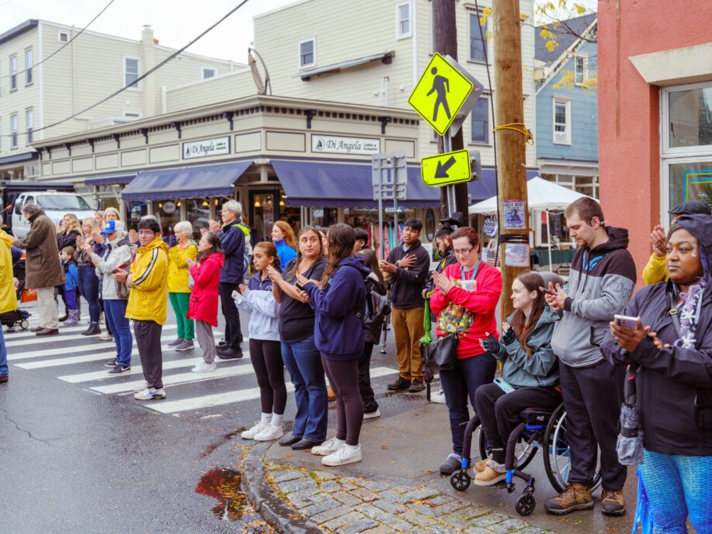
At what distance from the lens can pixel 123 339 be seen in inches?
374

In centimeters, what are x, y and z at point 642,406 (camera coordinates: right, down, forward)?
(132, 64, 345)

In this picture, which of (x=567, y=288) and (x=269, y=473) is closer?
(x=567, y=288)

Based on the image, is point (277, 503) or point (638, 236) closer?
point (277, 503)

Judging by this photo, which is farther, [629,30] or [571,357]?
[629,30]

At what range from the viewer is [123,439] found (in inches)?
266

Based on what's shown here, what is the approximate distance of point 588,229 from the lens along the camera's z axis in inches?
180

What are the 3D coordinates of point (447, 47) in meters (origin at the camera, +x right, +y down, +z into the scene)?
(1.10, -2.63, 8.95)

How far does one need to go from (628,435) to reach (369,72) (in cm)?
2417

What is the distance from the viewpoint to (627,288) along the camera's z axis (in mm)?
4436

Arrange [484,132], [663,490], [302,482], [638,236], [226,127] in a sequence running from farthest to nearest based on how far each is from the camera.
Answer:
[484,132]
[226,127]
[638,236]
[302,482]
[663,490]

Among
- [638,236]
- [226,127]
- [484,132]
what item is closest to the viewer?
[638,236]

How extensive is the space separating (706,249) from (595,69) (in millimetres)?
29389

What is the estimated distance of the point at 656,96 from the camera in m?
6.57

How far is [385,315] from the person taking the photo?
8168 mm

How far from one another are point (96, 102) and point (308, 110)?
17.8 m

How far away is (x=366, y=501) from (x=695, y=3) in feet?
15.8

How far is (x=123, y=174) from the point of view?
26.3 m

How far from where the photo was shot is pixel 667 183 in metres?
6.59

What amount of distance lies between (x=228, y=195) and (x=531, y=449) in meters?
17.4

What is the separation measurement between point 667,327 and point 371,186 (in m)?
19.2

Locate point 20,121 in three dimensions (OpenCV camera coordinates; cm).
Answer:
(-1603, -695, 3545)

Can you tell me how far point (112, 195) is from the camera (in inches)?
1080
